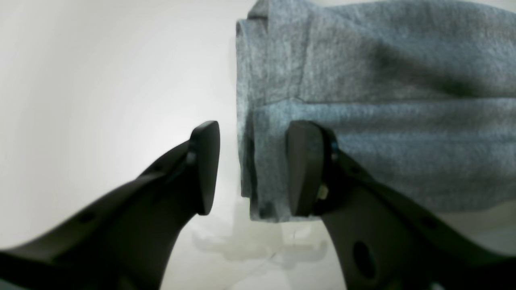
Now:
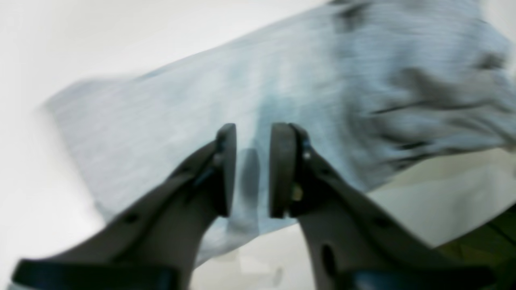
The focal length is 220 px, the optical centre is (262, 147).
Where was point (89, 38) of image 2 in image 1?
out of view
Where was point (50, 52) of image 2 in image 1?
out of view
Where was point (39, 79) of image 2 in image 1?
out of view
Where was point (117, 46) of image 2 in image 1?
out of view
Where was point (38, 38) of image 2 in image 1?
out of view
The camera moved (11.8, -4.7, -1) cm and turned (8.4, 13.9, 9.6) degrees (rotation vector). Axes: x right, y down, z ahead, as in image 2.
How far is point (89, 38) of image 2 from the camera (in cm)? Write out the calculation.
Same point in image 1: out of view, so can't triangulate
Estimated depth ≈ 17.6 cm
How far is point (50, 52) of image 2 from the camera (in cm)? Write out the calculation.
Same point in image 1: out of view, so can't triangulate
Estimated depth ≈ 17.2 cm
